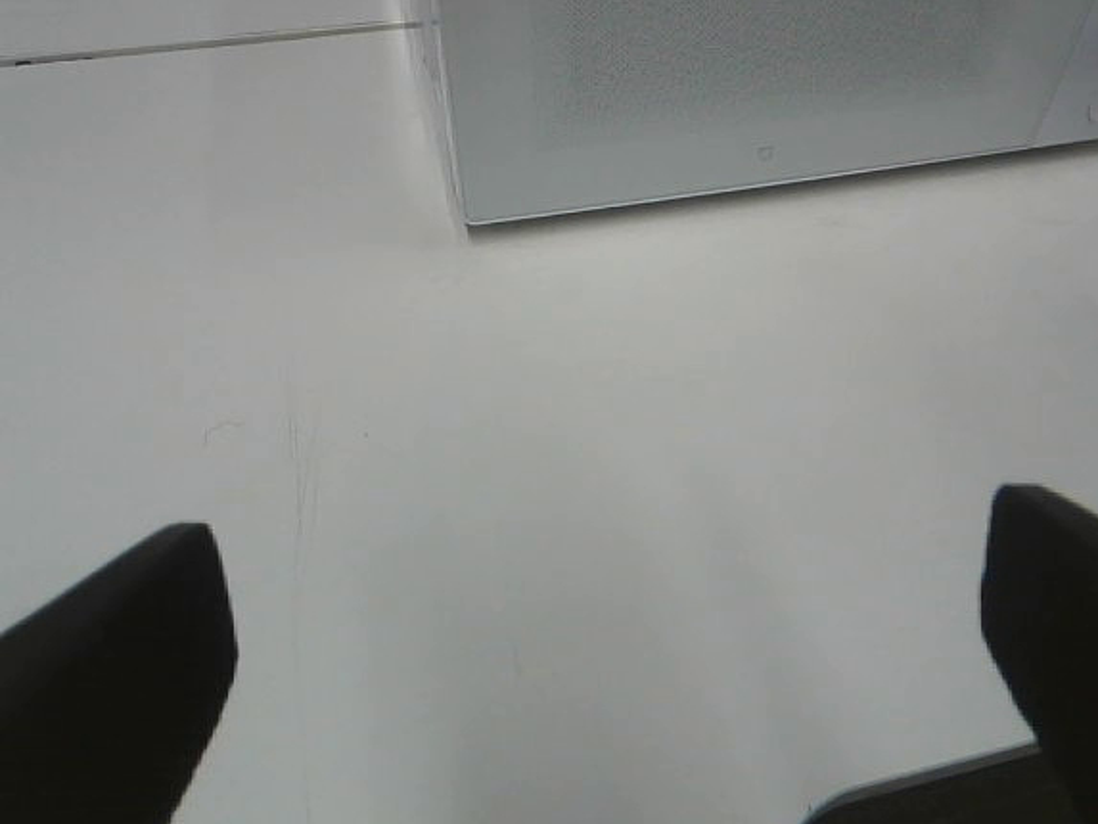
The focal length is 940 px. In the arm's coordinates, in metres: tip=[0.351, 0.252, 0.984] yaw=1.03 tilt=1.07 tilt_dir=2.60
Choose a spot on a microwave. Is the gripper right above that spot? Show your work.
Microwave: at (616, 64)
Where the gripper would land: below the image
Gap right in the image ≈ 0.009 m
Gap up in the image ≈ 0.358 m
Image right, in the arm's axes = (cos(yaw), sin(yaw)) = (cos(1.03), sin(1.03)) = (0.515, 0.857)
Image up, in the arm's axes = (-sin(yaw), cos(yaw)) = (-0.857, 0.515)
Move = gap right · image right + gap up · image up = 0.009 · (0.515, 0.857) + 0.358 · (-0.857, 0.515) = (-0.302, 0.192) m
New position = tip + move = (0.351, 0.252) + (-0.302, 0.192) = (0.049, 0.444) m
Distance to move = √((-0.302)² + 0.192²) = 0.358 m
Lined up (within 0.02 m)? 0.358 ≥ 0.02, so no
